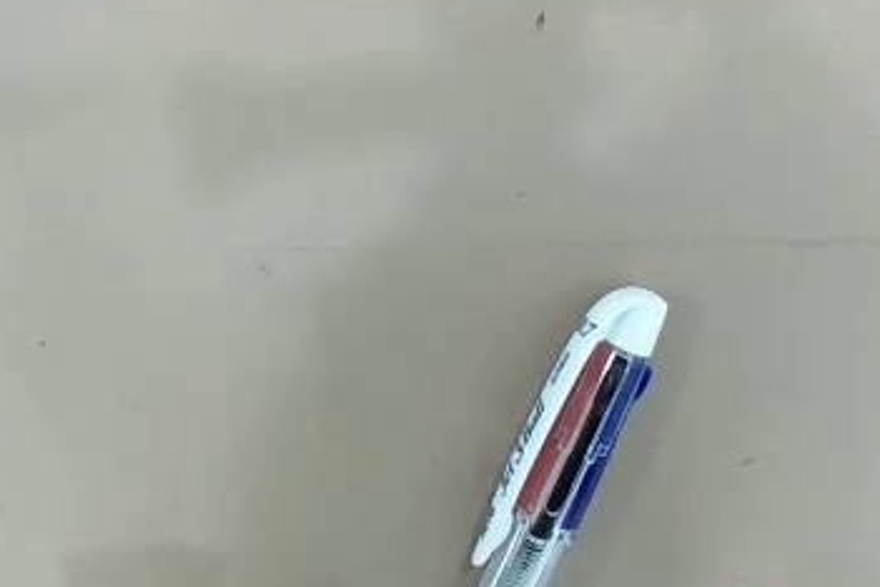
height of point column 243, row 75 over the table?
Its height is 0.0 cm.
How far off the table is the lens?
It's 12.7 cm up.
